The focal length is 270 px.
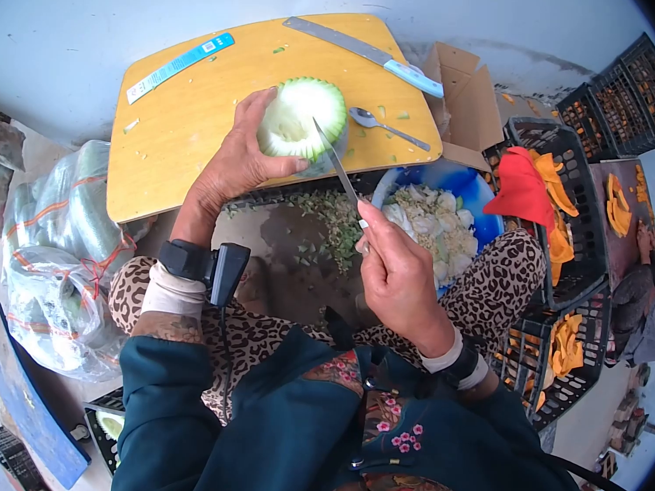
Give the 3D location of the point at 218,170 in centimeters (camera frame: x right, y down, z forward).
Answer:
(-11.0, -7.7, 25.0)

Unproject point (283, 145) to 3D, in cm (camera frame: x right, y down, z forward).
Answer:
(-4.8, -11.2, 28.3)

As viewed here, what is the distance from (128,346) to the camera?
201 mm

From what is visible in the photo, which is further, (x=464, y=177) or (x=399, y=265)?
(x=464, y=177)

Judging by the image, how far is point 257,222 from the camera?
67.4 cm

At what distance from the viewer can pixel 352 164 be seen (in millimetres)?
394

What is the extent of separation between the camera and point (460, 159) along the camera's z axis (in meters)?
0.496

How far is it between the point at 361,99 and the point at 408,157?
0.126 meters

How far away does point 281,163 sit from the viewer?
0.261 m

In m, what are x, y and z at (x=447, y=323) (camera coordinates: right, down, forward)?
(0.128, 0.082, 0.257)

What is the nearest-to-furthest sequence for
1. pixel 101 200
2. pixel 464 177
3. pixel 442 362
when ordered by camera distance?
pixel 442 362 → pixel 101 200 → pixel 464 177

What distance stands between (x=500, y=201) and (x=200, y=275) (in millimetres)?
648

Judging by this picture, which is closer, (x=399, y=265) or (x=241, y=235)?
(x=399, y=265)

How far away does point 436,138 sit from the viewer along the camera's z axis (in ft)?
1.340

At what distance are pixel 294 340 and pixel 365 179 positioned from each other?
1.325 ft

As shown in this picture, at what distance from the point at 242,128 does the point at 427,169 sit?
0.509 m

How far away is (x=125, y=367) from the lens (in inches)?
7.39

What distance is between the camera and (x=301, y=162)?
27.0 centimetres

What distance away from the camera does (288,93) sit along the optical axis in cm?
29.1

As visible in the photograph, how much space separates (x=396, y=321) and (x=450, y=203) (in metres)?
0.527

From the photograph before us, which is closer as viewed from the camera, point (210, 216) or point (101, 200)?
point (210, 216)

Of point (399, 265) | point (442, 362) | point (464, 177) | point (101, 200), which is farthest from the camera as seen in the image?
point (464, 177)

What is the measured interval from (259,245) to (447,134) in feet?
2.118
